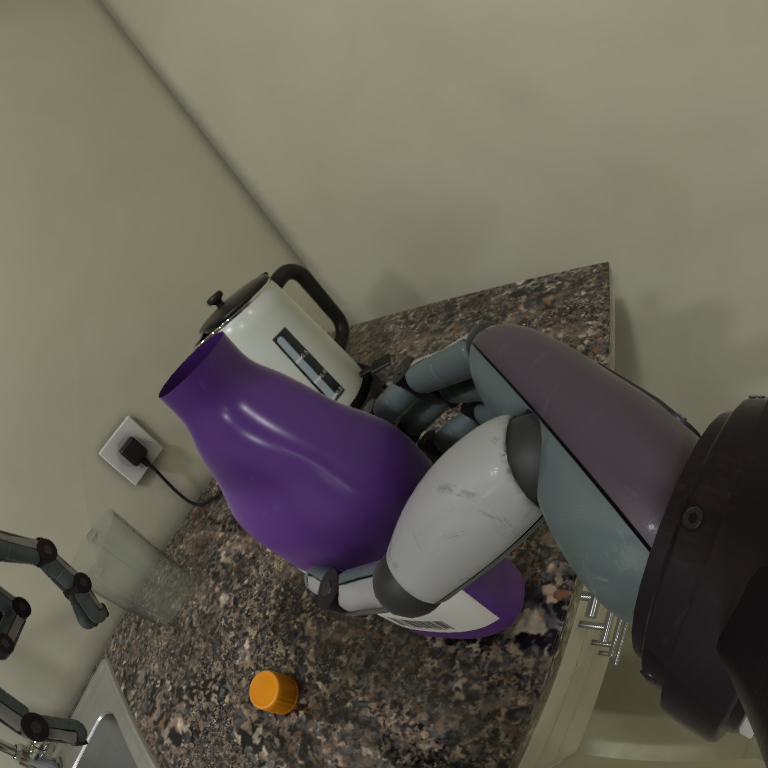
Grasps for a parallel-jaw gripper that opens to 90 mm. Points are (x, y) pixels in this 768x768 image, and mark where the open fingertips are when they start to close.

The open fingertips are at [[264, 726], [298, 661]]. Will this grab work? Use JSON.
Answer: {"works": true}

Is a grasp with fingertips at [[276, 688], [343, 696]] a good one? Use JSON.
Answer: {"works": false, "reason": "finger_hits_object"}

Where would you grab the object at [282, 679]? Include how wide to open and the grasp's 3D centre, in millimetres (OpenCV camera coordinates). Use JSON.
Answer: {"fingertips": [[271, 723], [287, 664]], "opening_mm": 60, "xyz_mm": [-91, 271, 257]}

